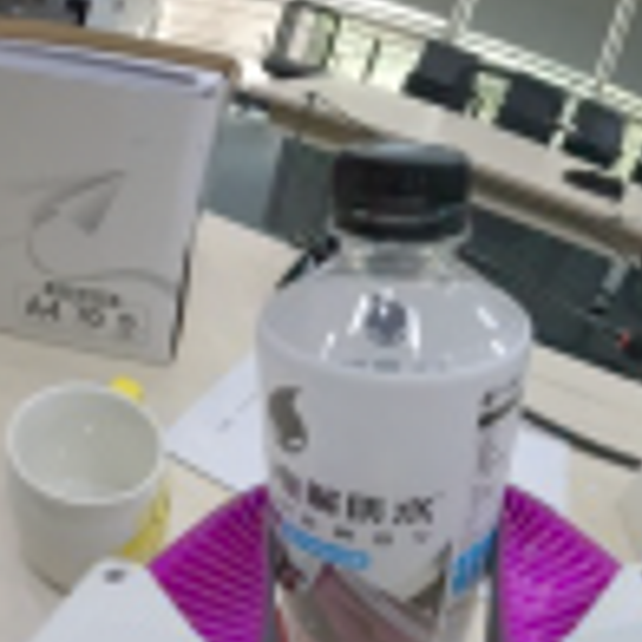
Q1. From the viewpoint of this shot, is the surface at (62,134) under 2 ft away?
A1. Yep.

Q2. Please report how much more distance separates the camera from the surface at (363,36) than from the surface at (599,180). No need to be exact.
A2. Around 9 ft deeper.

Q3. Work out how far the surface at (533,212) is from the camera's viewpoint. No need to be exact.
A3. 5 ft from the camera.

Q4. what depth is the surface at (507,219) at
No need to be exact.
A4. Its depth is about 6 ft.

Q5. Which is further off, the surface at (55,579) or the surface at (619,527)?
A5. That's the surface at (619,527).

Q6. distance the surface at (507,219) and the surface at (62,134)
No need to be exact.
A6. It comes to 5 ft.

